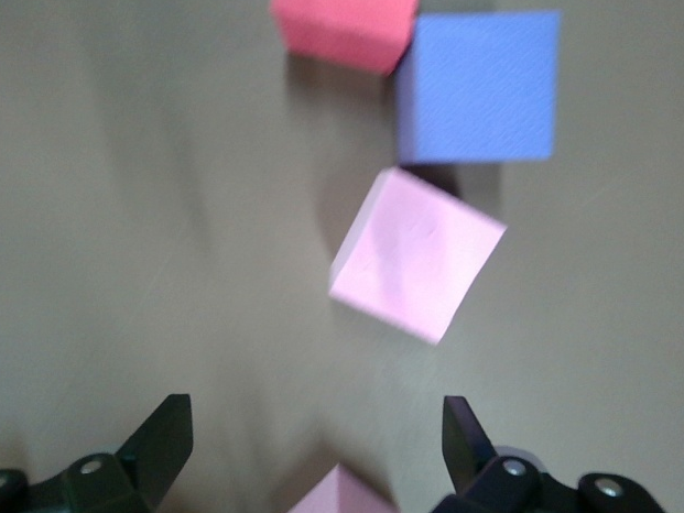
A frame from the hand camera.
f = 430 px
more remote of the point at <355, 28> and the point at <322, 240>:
point at <322, 240>
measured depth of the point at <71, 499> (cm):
9.2
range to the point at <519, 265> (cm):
25.9
